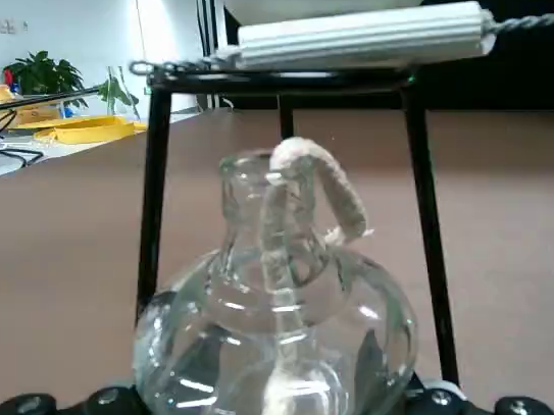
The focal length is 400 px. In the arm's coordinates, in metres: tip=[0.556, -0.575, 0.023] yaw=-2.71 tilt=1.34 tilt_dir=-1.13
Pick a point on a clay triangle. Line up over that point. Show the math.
Clay triangle: pixel (366, 34)
Going straight down, the gripper lands at: (293, 397)
Error right in the picture ≈ 0.025 m
Error up in the picture ≈ -0.032 m, ignoring height (the point only appears above the landing spot because of the viewpoint)
Picture right, in the arm's axes = (cos(yaw), sin(yaw)) = (cos(-2.71), sin(-2.71)) = (-0.908, -0.418)
Picture up, in the arm's axes = (-sin(yaw), cos(yaw)) = (0.418, -0.908)
Move = error right × picture right + error up × picture up = 0.025 × (-0.908, -0.418) + (-0.032) × (0.418, -0.908) = (-0.036, 0.019) m
New position = tip + move = (0.556, -0.575) + (-0.036, 0.019) = (0.520, -0.556) m
Distance to move = √((-0.036)² + 0.019²) = 0.041 m
Lined up before the move (within 0.02 m)? 0.041 ≥ 0.02, so no
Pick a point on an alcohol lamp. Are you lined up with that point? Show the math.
Alcohol lamp: pixel (273, 360)
Going straight down, the gripper lands at: (293, 397)
Error right in the picture ≈ 0.001 m
Error up in the picture ≈ -0.044 m, ignoring height (the point only appears above the landing spot because of the viewpoint)
Picture right, in the arm's axes = (cos(yaw), sin(yaw)) = (cos(-2.71), sin(-2.71)) = (-0.908, -0.418)
Picture up, in the arm's axes = (-sin(yaw), cos(yaw)) = (0.418, -0.908)
Move = error right × picture right + error up × picture up = 0.001 × (-0.908, -0.418) + (-0.044) × (0.418, -0.908) = (-0.019, 0.040) m
New position = tip + move = (0.556, -0.575) + (-0.019, 0.040) = (0.537, -0.535) m
Distance to move = √((-0.019)² + 0.040²) = 0.044 m
Lined up (within 0.02 m)? 0.044 ≥ 0.02, so no
